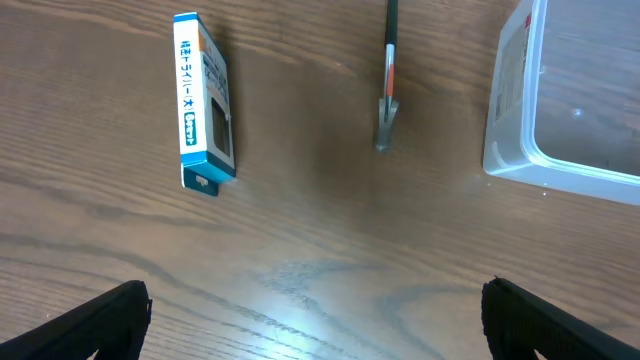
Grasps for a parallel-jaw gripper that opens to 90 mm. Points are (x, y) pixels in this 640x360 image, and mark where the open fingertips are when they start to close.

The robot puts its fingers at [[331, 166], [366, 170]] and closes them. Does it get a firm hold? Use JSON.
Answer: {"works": false, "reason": "misses"}

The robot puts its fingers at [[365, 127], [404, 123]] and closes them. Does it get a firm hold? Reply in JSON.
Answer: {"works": true}

